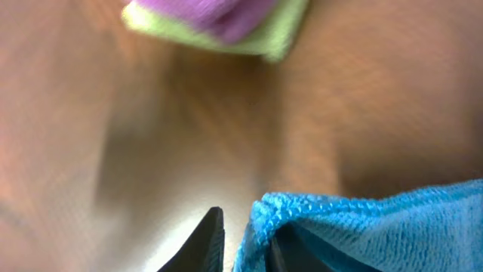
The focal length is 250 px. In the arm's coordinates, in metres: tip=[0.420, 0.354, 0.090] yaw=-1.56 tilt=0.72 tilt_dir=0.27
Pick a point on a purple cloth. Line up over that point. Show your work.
Purple cloth: at (227, 18)
Where the gripper would land: (267, 213)
Gap right in the picture ≈ -0.017 m
Gap up in the picture ≈ 0.128 m
Picture right, in the arm's axes = (cos(yaw), sin(yaw)) = (cos(-1.56), sin(-1.56)) = (0.011, -1.000)
Picture up, in the arm's axes = (-sin(yaw), cos(yaw)) = (1.000, 0.011)
Move = gap right × picture right + gap up × picture up = -0.017 × (0.011, -1.000) + 0.128 × (1.000, 0.011) = (0.128, 0.018) m
Target = tip + move = (0.420, 0.354) + (0.128, 0.018) = (0.548, 0.372) m
Distance to move = √(0.128² + 0.018²) = 0.129 m
Already lined up (within 0.02 m)? 0.129 ≥ 0.02, so no
